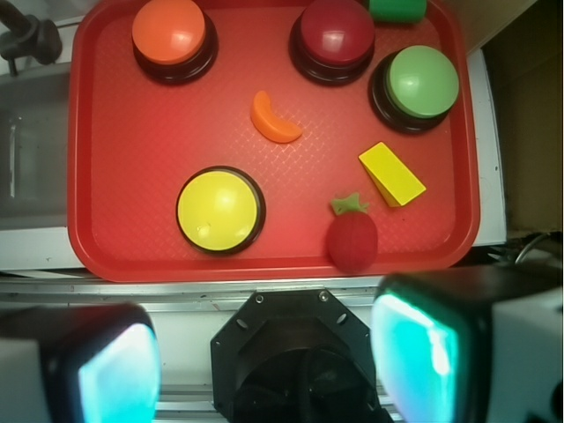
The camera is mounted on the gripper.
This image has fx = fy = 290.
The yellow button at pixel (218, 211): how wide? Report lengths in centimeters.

8.0 cm.

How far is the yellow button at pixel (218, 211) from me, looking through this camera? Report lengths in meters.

0.251 m.

